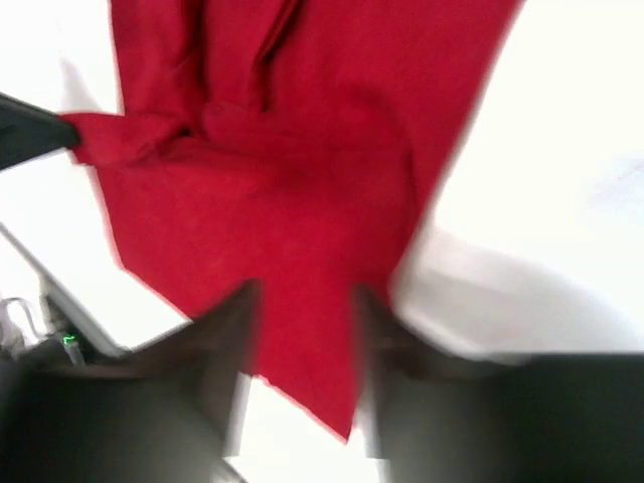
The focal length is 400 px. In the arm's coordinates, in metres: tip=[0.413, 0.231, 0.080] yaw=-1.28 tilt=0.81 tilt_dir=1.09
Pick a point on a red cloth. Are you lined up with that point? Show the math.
Red cloth: pixel (283, 181)
Going straight down, the gripper lands at: (374, 252)
Gap right in the image: about -0.053 m
Gap up in the image: about 0.028 m
Image right, in the arm's axes = (cos(yaw), sin(yaw)) = (cos(-1.28), sin(-1.28)) = (0.287, -0.958)
Image up, in the arm's axes = (-sin(yaw), cos(yaw)) = (0.958, 0.287)
Move = gap right * image right + gap up * image up = -0.053 * (0.287, -0.958) + 0.028 * (0.958, 0.287) = (0.012, 0.059) m
Goal = tip + move = (0.413, 0.231) + (0.012, 0.059) = (0.425, 0.290) m
Length of the move = sqrt(0.012^2 + 0.059^2) = 0.060 m
Lined up (within 0.02 m)? 0.060 >= 0.02, so no
